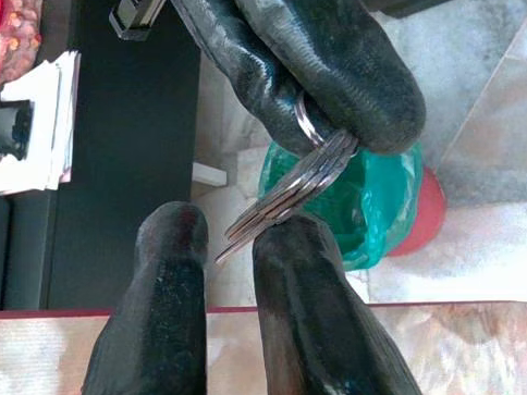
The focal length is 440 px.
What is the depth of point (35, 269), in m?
0.766
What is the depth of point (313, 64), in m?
0.079
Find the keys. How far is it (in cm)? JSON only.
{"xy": [282, 197], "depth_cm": 9.1}
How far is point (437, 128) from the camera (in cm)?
82.8
